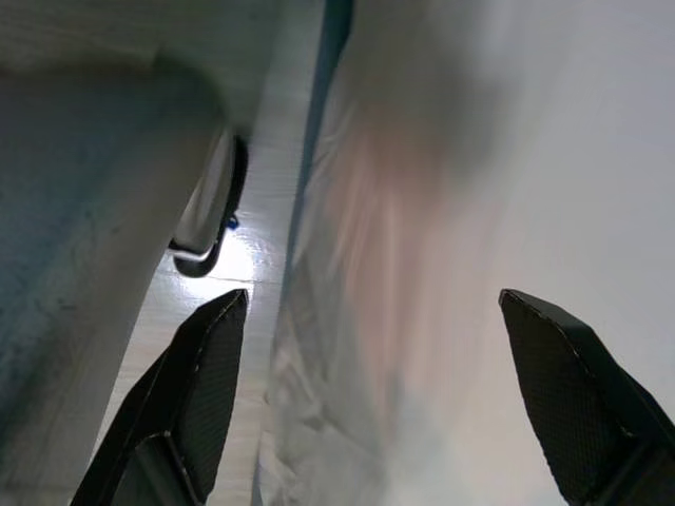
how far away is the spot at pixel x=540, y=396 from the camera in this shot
Somewhere near 9 cm.
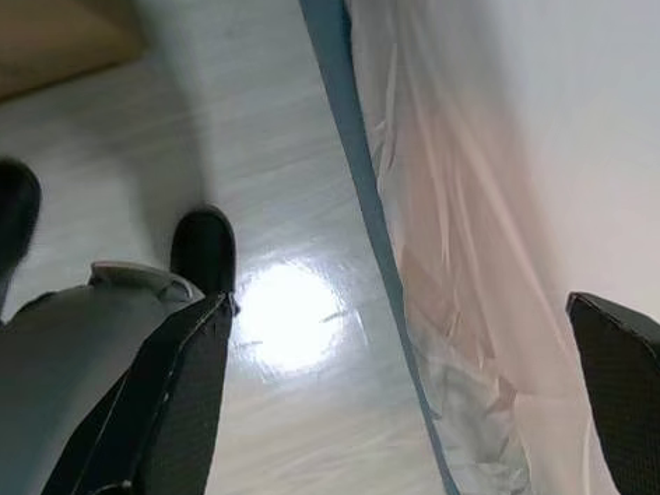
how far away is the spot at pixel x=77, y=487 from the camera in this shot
Somewhere near 7 cm.
